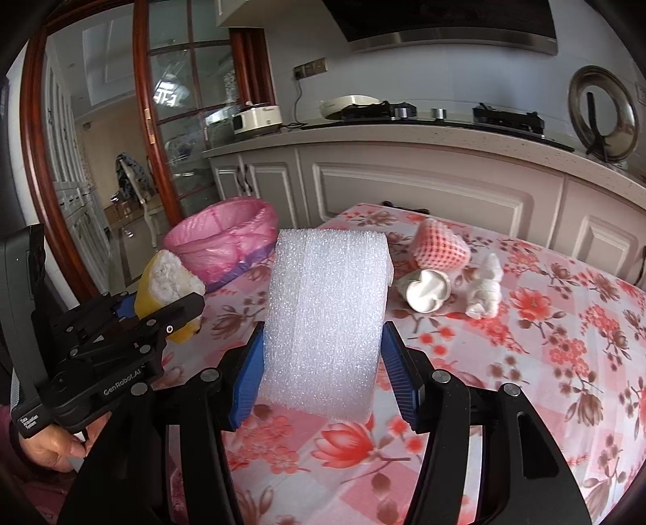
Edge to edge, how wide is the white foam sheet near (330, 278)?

5.2 cm

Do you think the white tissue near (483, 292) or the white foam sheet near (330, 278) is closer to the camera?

The white foam sheet

